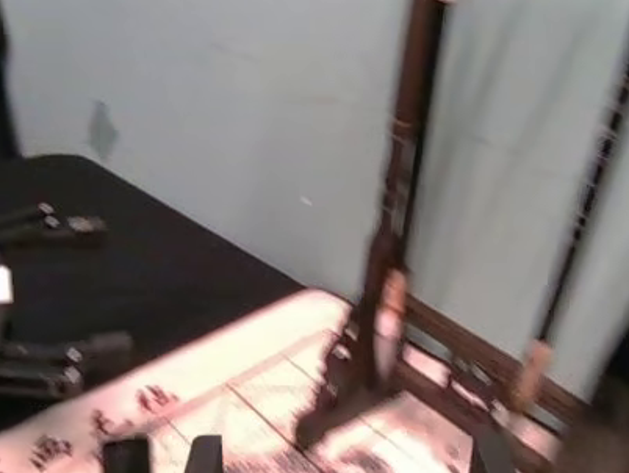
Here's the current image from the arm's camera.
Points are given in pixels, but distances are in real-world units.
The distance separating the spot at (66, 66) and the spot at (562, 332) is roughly sixty-three centimetres.
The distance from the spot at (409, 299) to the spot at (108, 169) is fifty-one centimetres.
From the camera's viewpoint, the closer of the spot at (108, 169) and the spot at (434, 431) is the spot at (434, 431).
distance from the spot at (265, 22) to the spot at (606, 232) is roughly thirty-one centimetres
